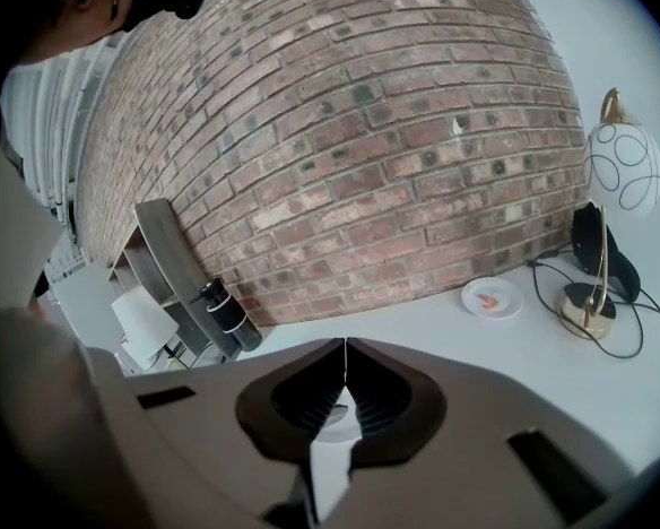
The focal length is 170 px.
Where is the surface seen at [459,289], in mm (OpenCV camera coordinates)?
(350, 74, 392)

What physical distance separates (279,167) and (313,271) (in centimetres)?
27.5

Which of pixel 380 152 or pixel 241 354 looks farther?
pixel 241 354

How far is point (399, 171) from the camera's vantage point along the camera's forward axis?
312 millimetres

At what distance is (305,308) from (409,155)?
1.632ft

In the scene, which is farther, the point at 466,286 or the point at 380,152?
the point at 466,286

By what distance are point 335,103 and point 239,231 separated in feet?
1.314

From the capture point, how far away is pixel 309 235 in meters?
0.420

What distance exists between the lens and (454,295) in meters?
0.385

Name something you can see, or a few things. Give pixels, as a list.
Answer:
- shelf (170, 266)

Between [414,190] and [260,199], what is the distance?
36.5cm

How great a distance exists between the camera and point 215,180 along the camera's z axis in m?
0.398

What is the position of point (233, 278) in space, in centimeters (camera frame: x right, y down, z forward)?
(-32.6, 5.0, 54.4)

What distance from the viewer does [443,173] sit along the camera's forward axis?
292 millimetres

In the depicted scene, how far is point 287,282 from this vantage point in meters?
0.500

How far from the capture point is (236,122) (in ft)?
1.046

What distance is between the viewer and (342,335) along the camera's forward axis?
445mm

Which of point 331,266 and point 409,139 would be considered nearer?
point 409,139
